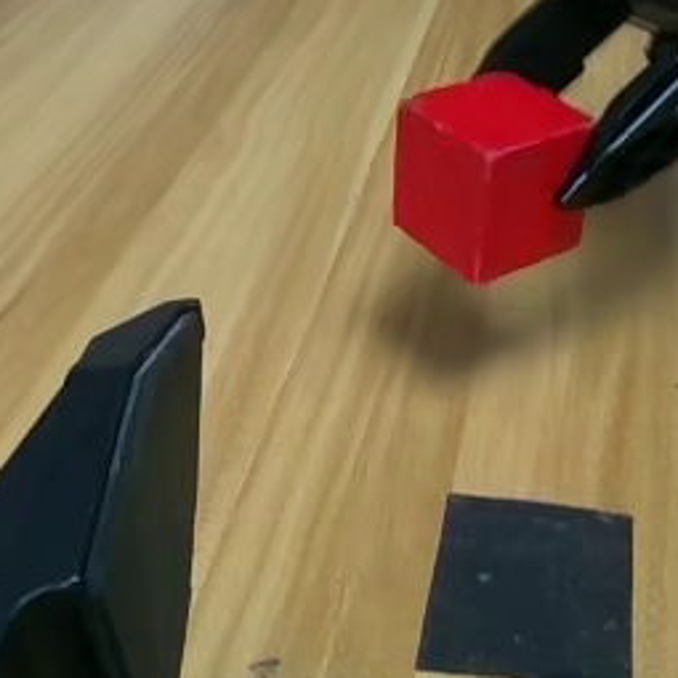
Q: Would the red block make it through a 30 millimetres-wide passage? Write 1 for yes and 0 for no.
A: 0
